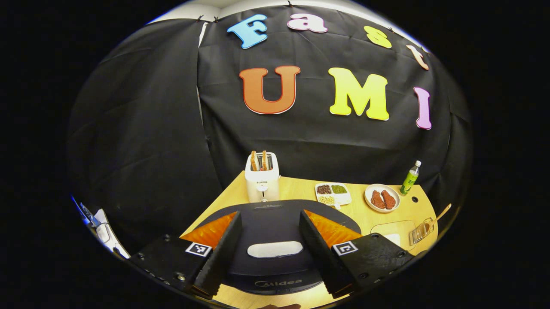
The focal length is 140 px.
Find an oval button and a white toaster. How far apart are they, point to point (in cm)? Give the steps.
Oval button: pixel (285, 248), depth ≈ 11.1 cm
White toaster: pixel (262, 179), depth ≈ 43.5 cm
Offset in the image plane ≈ 5.4 cm
Depth offset = 43.5 - 11.1 = 32.4 cm
Total distance = √(offset in the image plane² + depth offset²) = √(5.4² + 32.4²) = 32.8 cm
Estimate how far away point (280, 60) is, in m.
0.552
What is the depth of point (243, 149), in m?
0.792
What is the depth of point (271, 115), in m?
0.687
